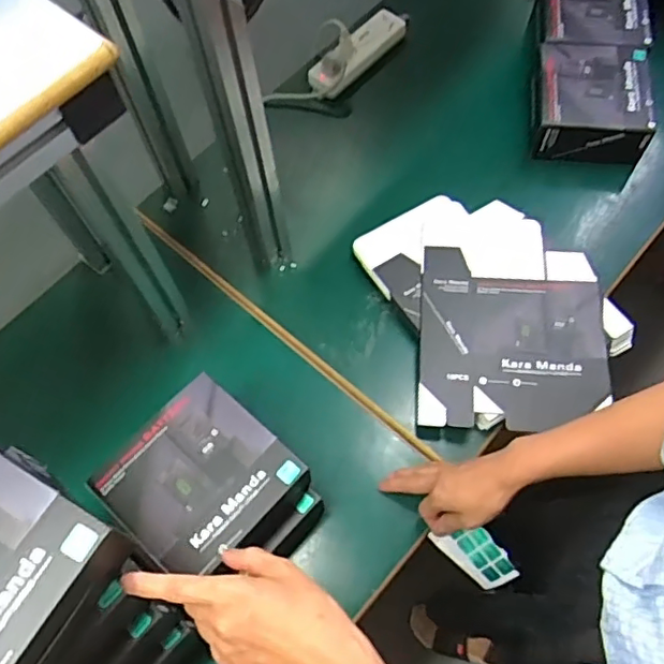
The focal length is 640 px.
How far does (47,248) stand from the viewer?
1138mm

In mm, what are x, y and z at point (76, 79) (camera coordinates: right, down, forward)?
(-147, -145, 366)

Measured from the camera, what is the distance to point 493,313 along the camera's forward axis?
0.789 m

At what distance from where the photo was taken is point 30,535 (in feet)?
1.328

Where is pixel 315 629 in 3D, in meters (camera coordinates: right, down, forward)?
(-0.011, 0.198, 0.423)

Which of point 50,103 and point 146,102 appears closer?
point 50,103

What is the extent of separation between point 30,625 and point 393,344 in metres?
0.531

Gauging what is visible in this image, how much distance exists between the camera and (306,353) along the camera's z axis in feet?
2.681

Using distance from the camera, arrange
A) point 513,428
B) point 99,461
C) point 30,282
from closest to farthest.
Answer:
point 513,428
point 99,461
point 30,282

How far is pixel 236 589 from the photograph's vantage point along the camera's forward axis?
1.418ft

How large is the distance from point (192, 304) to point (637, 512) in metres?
0.586

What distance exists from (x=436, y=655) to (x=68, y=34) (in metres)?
1.299

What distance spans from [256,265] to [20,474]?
1.655 ft

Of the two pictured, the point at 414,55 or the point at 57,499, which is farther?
the point at 414,55

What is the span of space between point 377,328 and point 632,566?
1.524 feet

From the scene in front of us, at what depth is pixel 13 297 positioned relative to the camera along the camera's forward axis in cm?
117.6

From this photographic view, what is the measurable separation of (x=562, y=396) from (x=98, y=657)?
54.3cm

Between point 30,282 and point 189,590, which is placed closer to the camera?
point 189,590

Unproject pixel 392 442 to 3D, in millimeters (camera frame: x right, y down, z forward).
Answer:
(74, 136, 782)

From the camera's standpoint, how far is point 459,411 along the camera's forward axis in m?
0.741

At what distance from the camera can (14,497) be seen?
41.6 centimetres

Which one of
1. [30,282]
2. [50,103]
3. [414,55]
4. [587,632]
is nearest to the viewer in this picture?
[50,103]

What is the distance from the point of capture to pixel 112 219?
60.6cm
